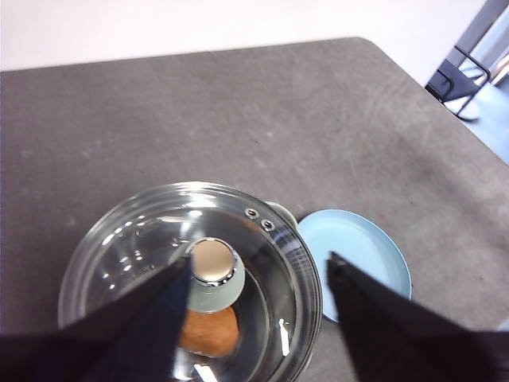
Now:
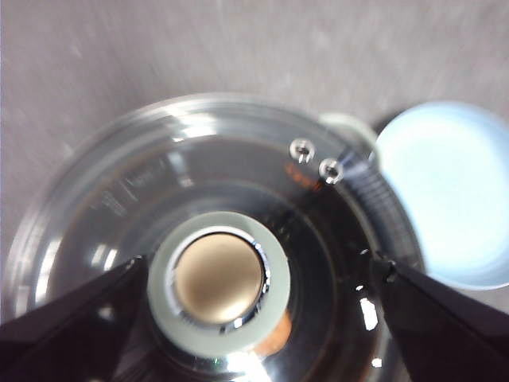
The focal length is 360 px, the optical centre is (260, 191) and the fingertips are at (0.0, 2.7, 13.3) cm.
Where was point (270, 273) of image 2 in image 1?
[236, 266]
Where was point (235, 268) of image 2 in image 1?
[219, 258]
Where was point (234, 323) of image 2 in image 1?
[215, 284]
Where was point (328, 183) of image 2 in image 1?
[266, 230]
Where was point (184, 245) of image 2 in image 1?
[193, 244]
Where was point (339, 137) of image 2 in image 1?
[273, 210]
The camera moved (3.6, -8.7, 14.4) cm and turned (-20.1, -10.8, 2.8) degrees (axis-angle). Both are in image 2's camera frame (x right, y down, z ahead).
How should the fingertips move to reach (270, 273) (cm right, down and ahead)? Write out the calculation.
Same point in image 1: (236, 266)
Lens distortion: small
With the camera's turn undone = (236, 266) rotated by (20.1, 10.8, -2.8) degrees = (305, 137)
Parallax in y = 137 − 273 = -136 px
Pixels from centre = 137 − 191 = -54 px
Depth = (focal length × move down − pixels from centre × move ahead) ÷ parallax = (360 × (-8.7) − (-54) × 14.4) ÷ (-136) = (-3132 − (-777.6)) ÷ (-136) = -2354.4 ÷ (-136) = 17.3 cm
Right of the camera = (x − centre x) × depth ÷ focal length = (270 − 260) × 17.3 ÷ 360 = 0.5 cm
Down from the camera = (y − centre y) × depth ÷ focal length = (273 − 191) × 17.3 ÷ 360 = 3.9 cm
From the fingertips = (right, down, depth) − fingertips = (0.5, 3.9, 17.3) − (0.0, 2.7, 13.3) = (0.5, 1.2, 4.0) cm
Would closing now pinch that exact spot? no
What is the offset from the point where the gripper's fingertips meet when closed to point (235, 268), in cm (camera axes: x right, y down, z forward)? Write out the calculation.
Same point in image 1: (219, 258)
Lens distortion: small
With the camera's turn undone = (219, 258) rotated by (20.1, 10.8, -2.8) degrees = (288, 130)
Parallax in y = 130 − 268 = -138 px
Pixels from centre = 130 − 191 = -61 px
Depth = (focal length × move down − pixels from centre × move ahead) ÷ parallax = (360 × (-8.7) − (-61) × 14.4) ÷ (-138) = (-3132 − (-878.4)) ÷ (-138) = -2253.6 ÷ (-138) = 16.3 cm
Right of the camera = (x − centre x) × depth ÷ focal length = (235 − 260) × 16.3 ÷ 360 = -1.1 cm
Down from the camera = (y − centre y) × depth ÷ focal length = (268 − 191) × 16.3 ÷ 360 = 3.5 cm
From the fingertips = (right, down, depth) − fingertips = (-1.1, 3.5, 16.3) − (0.0, 2.7, 13.3) = (-1.1, 0.8, 3.0) cm
Would closing now pinch that exact spot? no
